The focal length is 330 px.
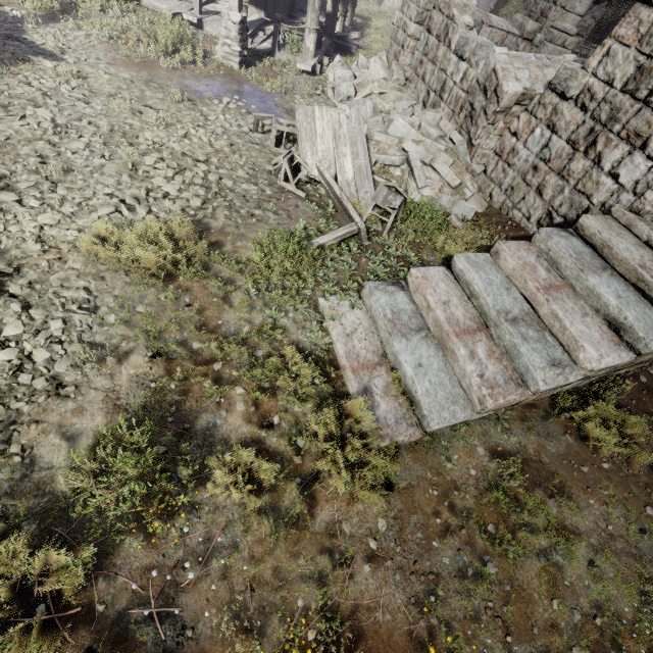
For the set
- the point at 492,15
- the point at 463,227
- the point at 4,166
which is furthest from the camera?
the point at 492,15

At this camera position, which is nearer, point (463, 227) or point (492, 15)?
point (463, 227)

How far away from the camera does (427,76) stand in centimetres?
970

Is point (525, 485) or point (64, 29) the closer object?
point (525, 485)

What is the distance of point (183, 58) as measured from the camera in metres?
8.95

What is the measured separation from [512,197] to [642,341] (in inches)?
174

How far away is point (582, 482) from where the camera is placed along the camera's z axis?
4266 mm

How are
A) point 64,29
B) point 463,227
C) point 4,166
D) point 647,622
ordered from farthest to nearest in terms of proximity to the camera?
point 64,29 > point 463,227 > point 4,166 > point 647,622

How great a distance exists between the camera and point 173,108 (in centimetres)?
746

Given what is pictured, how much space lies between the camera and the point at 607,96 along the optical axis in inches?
223

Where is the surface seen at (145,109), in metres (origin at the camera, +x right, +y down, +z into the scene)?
(-3.95, -4.73, 7.12)

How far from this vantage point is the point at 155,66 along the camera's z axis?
8500 mm

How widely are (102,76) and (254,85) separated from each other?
12.4ft

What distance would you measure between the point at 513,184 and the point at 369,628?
842cm

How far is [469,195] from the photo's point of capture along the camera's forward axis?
803cm

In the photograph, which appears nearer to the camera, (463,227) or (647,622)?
(647,622)

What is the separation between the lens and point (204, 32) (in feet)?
35.8

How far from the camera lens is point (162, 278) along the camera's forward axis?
176 inches

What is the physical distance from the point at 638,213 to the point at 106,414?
27.0 feet

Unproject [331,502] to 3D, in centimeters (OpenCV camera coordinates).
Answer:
(5, 198, 367)

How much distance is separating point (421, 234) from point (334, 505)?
16.9 ft

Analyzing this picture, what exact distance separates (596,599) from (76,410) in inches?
234

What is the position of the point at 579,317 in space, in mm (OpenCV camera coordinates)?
(3604, -124, 4660)
